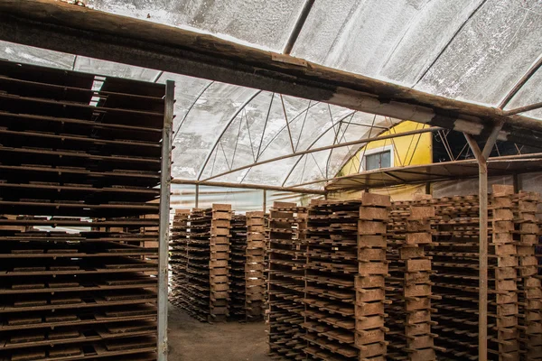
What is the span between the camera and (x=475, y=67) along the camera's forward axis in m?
7.16

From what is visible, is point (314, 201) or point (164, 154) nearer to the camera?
point (164, 154)

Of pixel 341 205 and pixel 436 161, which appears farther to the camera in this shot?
pixel 436 161

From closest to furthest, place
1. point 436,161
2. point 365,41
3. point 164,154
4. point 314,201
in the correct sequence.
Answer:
1. point 164,154
2. point 365,41
3. point 314,201
4. point 436,161

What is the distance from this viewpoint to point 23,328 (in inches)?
171

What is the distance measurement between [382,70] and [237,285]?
26.3 ft

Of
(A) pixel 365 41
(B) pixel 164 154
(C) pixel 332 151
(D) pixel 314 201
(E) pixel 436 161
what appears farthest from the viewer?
(C) pixel 332 151

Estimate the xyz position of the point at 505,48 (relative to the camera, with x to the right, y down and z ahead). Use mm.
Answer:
(3955, -2233, 7027)

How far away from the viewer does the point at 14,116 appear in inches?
177

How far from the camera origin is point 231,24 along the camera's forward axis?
5488 mm

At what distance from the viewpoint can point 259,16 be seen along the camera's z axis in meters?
5.68

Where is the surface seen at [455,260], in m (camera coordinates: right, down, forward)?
(4.16, 1.80, 9.38)

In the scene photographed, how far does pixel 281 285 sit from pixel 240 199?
9.17 metres

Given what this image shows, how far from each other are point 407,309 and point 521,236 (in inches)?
127

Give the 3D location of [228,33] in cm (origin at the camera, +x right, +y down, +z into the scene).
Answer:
(-55, -193, 548)

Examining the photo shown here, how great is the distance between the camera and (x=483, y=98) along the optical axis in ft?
24.8

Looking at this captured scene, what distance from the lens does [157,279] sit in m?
4.78

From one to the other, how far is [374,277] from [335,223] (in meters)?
1.25

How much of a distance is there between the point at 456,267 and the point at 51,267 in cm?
802

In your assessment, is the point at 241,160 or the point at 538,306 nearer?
the point at 538,306

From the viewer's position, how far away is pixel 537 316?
8.50 metres

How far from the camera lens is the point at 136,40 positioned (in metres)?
4.72

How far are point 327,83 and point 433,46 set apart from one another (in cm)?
216
